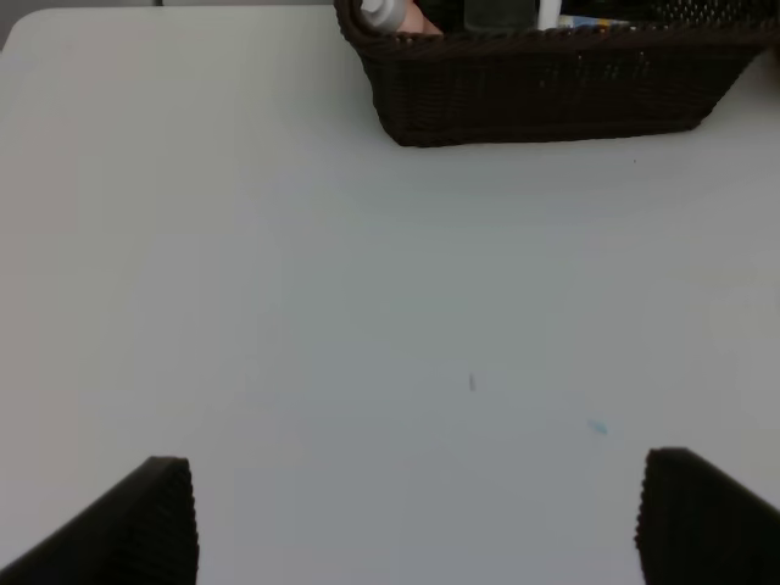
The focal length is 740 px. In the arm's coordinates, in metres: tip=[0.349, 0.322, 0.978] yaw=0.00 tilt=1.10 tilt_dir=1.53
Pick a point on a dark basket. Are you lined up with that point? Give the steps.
Dark basket: at (648, 76)
Going straight down, the gripper lands: below the picture
Error right in the picture ≈ 0.164 m
Error up in the picture ≈ 0.336 m
Picture right, in the arm's axes = (cos(yaw), sin(yaw)) = (cos(0.00), sin(0.00)) = (1.000, 0.000)
Picture up, in the arm's axes = (-sin(yaw), cos(yaw)) = (0.000, 1.000)
Move = error right * picture right + error up * picture up = 0.164 * (1.000, 0.000) + 0.336 * (0.000, 1.000) = (0.164, 0.336) m
Goal = tip + move = (0.349, 0.322) + (0.164, 0.336) = (0.513, 0.658) m
Distance to move = sqrt(0.164^2 + 0.336^2) = 0.374 m
Lined up (within 0.02 m)? 0.374 >= 0.02, so no
